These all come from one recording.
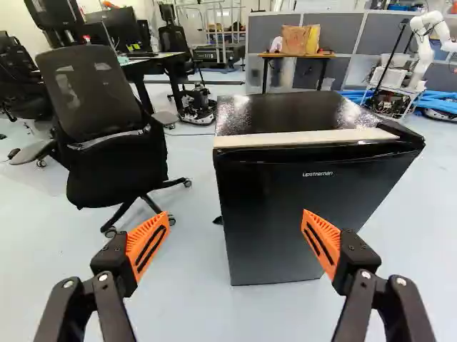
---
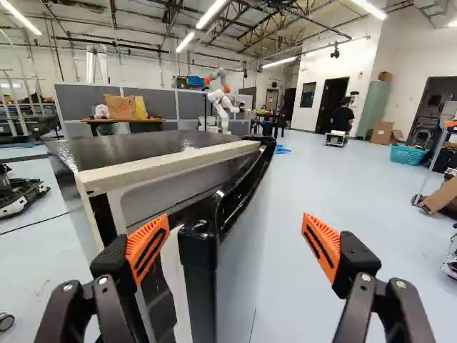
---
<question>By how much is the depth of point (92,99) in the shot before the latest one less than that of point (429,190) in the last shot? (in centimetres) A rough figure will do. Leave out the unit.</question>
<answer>142</answer>
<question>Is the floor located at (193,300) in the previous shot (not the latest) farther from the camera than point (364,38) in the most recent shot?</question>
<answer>no</answer>
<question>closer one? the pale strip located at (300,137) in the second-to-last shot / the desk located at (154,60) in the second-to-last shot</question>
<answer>pale strip</answer>
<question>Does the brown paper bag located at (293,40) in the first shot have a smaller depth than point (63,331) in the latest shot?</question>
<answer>no</answer>
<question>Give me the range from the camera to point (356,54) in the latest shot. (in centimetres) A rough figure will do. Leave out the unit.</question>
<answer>540</answer>
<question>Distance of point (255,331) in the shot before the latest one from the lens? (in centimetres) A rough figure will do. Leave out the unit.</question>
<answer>73</answer>
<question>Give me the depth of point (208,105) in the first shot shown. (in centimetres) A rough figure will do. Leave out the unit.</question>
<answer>248</answer>
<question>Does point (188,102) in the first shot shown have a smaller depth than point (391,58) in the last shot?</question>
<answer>yes</answer>
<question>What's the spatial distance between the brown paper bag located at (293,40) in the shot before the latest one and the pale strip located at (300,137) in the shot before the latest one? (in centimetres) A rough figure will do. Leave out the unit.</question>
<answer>261</answer>
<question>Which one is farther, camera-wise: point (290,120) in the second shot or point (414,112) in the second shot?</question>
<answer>point (290,120) in the second shot</answer>
